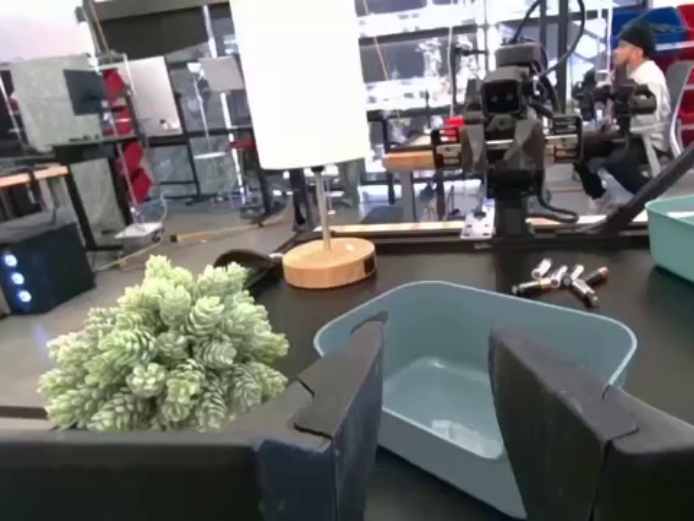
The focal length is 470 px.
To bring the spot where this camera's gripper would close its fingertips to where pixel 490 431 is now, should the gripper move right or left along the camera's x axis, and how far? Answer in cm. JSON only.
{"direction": "right", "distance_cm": 7.8}

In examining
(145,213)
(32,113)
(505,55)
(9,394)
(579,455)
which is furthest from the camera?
(145,213)

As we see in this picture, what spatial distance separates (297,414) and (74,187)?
3.782m

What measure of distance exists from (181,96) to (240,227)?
41.70 inches

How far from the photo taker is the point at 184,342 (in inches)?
11.41

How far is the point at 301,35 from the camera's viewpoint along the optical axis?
56.8cm

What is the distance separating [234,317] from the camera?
0.306m

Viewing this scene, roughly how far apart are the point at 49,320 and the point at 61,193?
1.178m

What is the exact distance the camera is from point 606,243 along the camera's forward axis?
0.606m

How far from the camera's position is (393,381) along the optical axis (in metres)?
0.380

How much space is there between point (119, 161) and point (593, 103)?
3152 millimetres

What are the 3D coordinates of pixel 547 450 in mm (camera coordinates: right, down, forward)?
(32, 30, 72)

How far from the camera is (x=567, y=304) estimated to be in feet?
1.544

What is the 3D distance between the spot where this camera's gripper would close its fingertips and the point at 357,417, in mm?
42

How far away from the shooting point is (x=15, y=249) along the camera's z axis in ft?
8.595

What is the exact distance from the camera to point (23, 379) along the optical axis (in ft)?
6.781

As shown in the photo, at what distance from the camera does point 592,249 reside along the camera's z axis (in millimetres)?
602

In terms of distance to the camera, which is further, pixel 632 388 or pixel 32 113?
pixel 32 113

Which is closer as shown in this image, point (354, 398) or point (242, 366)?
point (354, 398)

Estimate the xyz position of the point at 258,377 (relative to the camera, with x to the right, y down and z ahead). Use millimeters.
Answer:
(-58, 77, 318)

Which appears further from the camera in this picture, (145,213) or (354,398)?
(145,213)

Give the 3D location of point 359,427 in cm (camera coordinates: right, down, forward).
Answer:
(0.2, 2.6, 7.3)

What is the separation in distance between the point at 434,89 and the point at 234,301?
121.34 inches

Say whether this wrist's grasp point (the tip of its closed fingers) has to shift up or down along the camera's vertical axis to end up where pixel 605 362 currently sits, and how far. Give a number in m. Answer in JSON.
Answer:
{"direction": "down", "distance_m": 0.044}

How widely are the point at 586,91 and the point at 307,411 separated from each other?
2244mm

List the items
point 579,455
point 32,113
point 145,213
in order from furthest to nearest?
point 145,213 → point 32,113 → point 579,455

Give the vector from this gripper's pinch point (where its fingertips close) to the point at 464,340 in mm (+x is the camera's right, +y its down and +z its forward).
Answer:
(74, 45, 262)
